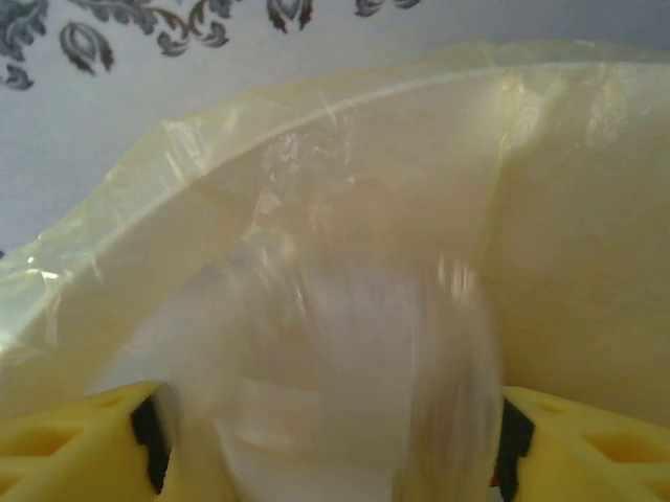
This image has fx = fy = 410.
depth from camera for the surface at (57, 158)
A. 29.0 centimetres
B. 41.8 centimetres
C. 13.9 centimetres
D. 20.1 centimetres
C.
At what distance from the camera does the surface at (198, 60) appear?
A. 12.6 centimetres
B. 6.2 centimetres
A.
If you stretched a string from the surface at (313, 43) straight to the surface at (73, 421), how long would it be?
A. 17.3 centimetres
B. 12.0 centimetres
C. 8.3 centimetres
B.
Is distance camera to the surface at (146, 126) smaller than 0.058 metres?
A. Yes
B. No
B.
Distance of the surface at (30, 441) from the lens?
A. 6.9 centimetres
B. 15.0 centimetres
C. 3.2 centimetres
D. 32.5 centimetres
A.
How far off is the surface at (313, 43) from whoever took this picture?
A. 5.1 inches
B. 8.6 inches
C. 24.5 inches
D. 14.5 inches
A.
